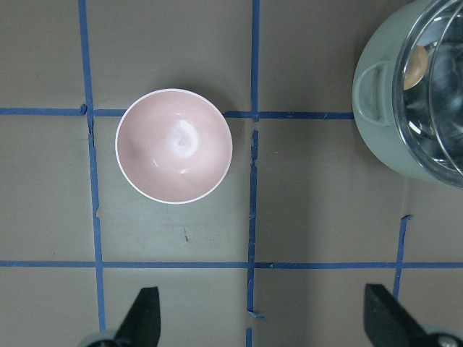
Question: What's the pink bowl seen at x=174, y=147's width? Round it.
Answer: Around 0.15 m

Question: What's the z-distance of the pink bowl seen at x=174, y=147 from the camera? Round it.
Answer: Around 0.48 m

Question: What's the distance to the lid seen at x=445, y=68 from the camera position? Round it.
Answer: Around 0.43 m

